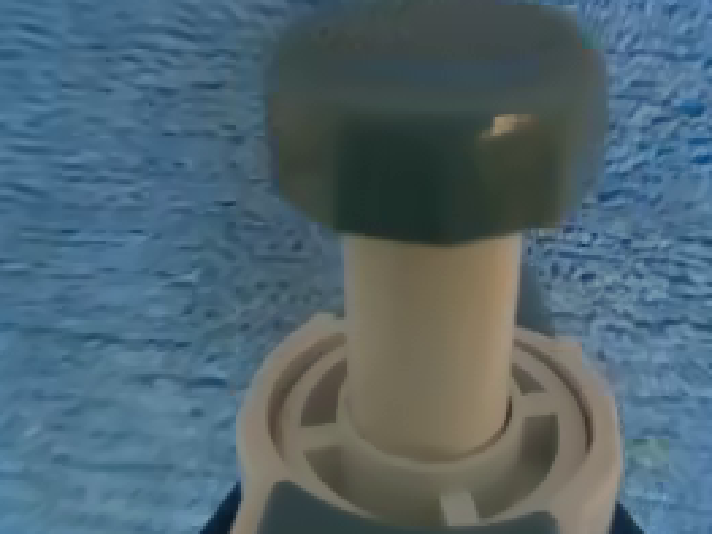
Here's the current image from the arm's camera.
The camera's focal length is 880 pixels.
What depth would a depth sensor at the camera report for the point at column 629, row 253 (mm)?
Approximately 151 millimeters
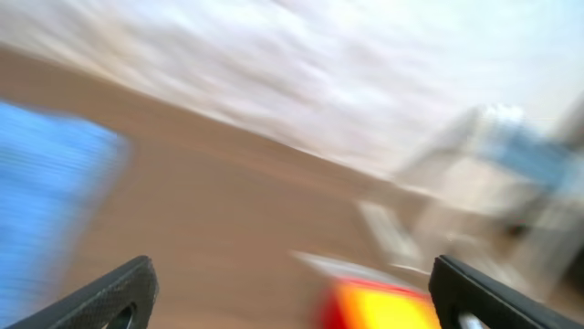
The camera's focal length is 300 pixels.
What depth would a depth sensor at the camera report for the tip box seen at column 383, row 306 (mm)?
Approximately 286 millimeters
